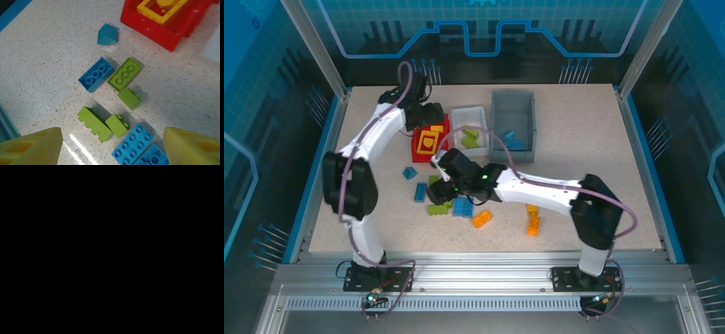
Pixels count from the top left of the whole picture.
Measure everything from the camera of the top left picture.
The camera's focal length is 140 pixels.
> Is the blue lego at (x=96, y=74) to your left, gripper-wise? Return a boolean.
true
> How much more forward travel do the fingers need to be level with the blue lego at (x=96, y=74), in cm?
approximately 17.0 centimetres
